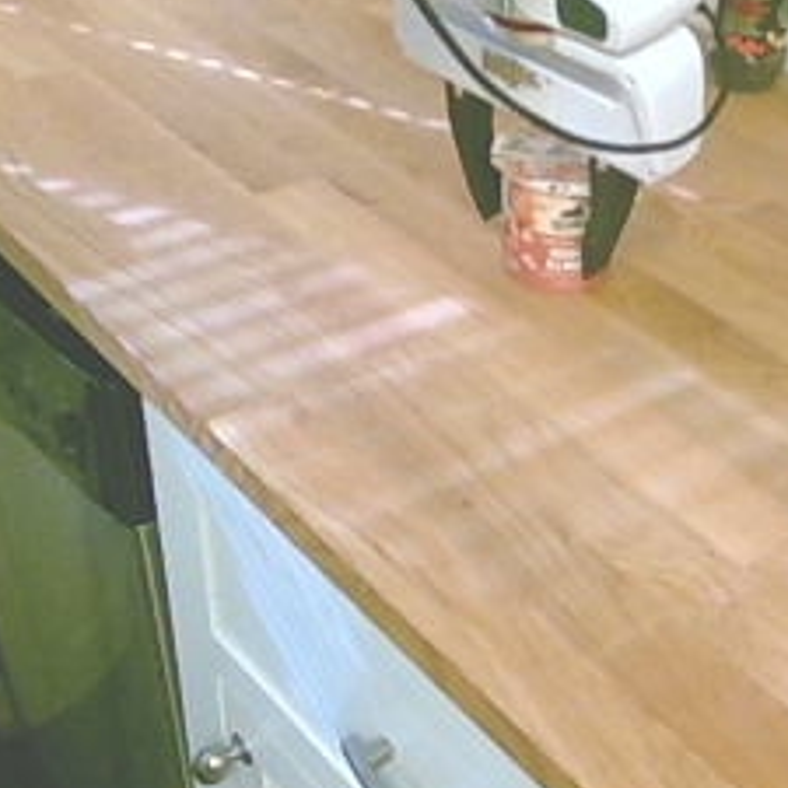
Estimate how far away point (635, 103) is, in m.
0.685
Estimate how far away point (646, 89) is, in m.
0.673
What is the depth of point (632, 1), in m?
0.655
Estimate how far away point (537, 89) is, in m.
0.736
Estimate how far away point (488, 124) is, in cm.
80.7
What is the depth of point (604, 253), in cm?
80.3
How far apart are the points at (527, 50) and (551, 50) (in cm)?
1.9
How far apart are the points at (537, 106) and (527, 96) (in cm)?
0.8
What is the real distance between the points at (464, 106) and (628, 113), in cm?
14.0
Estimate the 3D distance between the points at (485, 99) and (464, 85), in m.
0.014
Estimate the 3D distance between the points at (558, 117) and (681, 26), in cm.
8.7
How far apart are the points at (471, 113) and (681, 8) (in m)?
0.174
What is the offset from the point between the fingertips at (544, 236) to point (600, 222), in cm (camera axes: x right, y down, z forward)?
3.4, 0.0, -6.1
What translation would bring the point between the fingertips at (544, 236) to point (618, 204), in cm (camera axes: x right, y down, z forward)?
4.4, -0.9, -6.2
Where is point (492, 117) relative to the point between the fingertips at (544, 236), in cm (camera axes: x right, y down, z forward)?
-2.9, -6.6, -3.0
